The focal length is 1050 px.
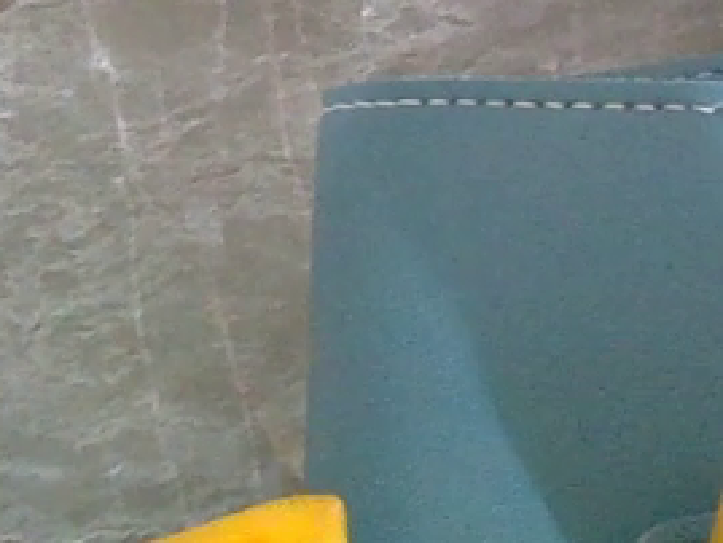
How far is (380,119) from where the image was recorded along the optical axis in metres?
0.10

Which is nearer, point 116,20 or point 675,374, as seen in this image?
point 675,374

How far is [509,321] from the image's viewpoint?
0.09m

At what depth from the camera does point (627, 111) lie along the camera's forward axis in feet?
0.30

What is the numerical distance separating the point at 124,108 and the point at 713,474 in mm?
89

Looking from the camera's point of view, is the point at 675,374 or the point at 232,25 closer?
the point at 675,374

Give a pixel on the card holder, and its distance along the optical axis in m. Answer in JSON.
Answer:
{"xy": [632, 299], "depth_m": 0.089}

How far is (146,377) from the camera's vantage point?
0.14 meters

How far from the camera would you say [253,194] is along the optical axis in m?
0.13

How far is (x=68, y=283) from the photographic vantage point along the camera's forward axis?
140 millimetres

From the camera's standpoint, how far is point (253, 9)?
13.7cm

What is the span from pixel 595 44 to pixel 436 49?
2.0 centimetres

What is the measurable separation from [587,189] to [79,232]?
74 mm

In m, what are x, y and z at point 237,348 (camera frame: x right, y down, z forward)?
(-0.014, 0.009, 0.131)

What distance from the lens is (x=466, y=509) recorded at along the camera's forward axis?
9.2 cm

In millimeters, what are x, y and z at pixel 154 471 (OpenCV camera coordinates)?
(-24, 23, 133)
